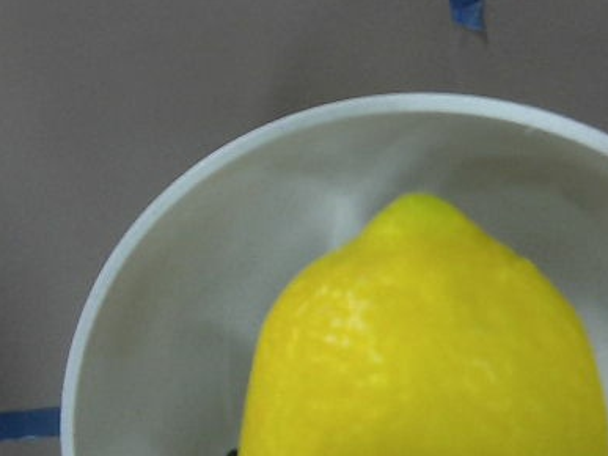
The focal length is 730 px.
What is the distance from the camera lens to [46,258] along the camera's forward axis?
0.764 ft

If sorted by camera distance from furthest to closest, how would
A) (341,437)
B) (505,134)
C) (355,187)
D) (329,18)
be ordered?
(329,18)
(355,187)
(505,134)
(341,437)

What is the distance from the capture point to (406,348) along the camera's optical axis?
123mm

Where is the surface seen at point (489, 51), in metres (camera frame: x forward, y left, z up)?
(0.189, -0.049, 0.047)

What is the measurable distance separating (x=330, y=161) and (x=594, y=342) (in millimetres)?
92

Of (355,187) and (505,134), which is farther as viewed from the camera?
(355,187)

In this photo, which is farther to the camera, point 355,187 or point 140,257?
point 355,187

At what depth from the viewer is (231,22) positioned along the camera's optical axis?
0.205m

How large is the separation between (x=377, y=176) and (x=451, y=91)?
0.040m

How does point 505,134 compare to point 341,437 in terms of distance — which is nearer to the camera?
point 341,437

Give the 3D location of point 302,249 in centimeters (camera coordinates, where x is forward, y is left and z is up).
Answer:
(18.9, 0.0, -0.5)

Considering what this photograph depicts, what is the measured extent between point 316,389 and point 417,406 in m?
0.017

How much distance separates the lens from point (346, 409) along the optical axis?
120 millimetres

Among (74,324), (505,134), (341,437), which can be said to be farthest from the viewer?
(74,324)

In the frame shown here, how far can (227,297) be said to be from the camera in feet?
0.615

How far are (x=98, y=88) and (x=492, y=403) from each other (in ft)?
0.497

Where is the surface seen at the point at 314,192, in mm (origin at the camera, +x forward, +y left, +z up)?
(172, -3, 8)

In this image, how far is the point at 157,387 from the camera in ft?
0.584

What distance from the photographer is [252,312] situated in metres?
0.194

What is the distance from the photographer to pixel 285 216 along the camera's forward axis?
0.590 feet

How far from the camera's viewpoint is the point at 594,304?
7.42 inches

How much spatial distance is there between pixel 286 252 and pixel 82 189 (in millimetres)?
75

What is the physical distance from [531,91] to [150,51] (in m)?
0.107
